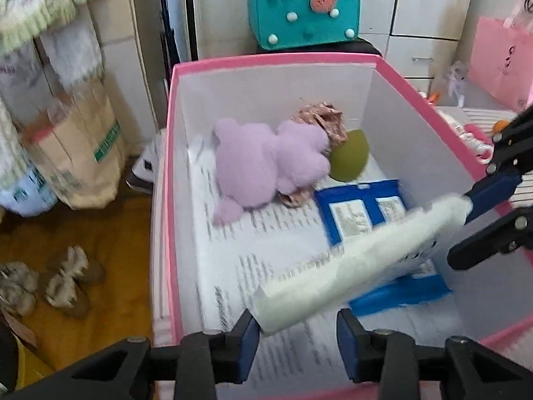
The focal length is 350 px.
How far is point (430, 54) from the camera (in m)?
1.114
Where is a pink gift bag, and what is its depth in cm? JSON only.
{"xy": [508, 62], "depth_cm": 81.8}
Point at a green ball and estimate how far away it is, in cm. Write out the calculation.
Position in the image: (348, 159)
Edge pixels: (349, 131), (349, 181)
Size in pixels = 181 - 131 = 50 px
True size ≈ 4.8 cm
Distance from the camera = focal length * true size / size in pixels = 350 * 4.8 / 50 = 33.6 cm
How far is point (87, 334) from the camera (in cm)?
82.1
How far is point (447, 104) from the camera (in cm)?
118.0
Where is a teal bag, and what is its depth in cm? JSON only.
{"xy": [304, 6], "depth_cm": 72.4}
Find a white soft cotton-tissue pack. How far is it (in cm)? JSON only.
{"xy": [353, 266], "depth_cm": 15.7}
